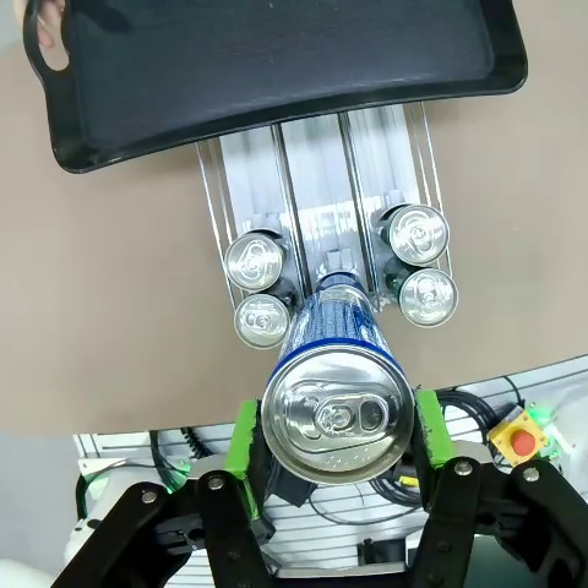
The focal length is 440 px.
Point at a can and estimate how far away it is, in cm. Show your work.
Location: (338, 397)
Opposite edges: (261, 419), (392, 356)
Span in pixels = √((392 - 261)² + (419 - 356)²) = 145 px
Actual span ≈ 4.5 cm
Depth = focal length × actual span / span in pixels = 440 × 4.5 / 145 = 13.7 cm
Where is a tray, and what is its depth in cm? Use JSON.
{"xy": [164, 74], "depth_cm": 31.5}
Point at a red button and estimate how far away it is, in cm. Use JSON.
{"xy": [523, 444], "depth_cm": 59.2}
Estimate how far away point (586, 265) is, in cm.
49.3
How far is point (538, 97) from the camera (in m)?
0.457
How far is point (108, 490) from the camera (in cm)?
68.7
